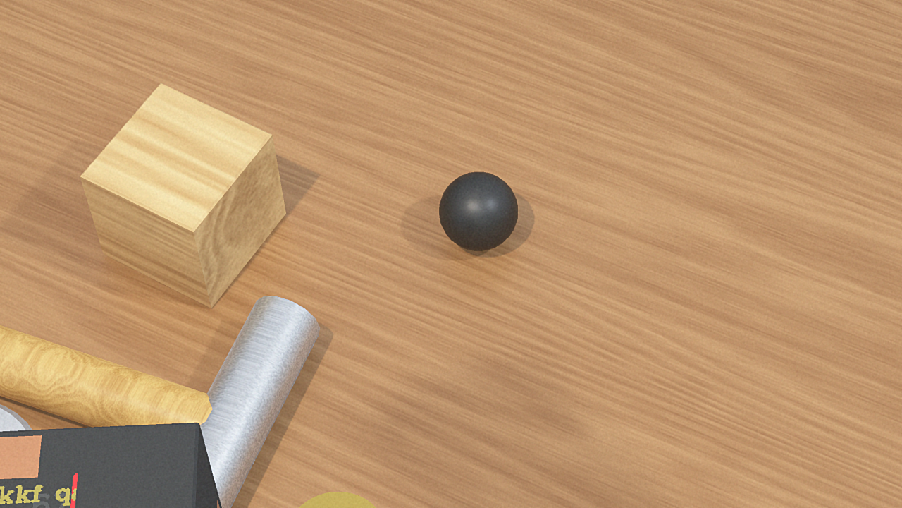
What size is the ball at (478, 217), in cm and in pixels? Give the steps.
Actual span: about 3.0 cm
Edge pixels: (478, 171), (478, 250)
Apparent span = 250 - 171 = 79 px
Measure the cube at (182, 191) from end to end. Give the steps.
Actual span: about 7.6 cm
Edge pixels: (102, 151), (268, 235)
Apparent span = sqrt((268 - 102)^2 + (235 - 151)^2) = 186 px
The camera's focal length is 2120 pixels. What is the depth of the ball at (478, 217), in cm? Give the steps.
Depth = focal length * actual span / apparent span = 2120 * 3.0 / 79 = 80.5 cm
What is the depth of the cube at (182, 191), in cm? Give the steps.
Depth = focal length * actual span / apparent span = 2120 * 7.6 / 186 = 86.6 cm
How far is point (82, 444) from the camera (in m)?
0.574
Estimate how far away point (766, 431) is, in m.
0.783
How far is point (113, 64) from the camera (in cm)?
89.7
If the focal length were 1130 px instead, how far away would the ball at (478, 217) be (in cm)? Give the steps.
Depth = focal length * actual span / apparent span = 1130 * 3.0 / 79 = 42.9 cm
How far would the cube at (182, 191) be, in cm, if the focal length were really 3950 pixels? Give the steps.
Depth = focal length * actual span / apparent span = 3950 * 7.6 / 186 = 161.4 cm
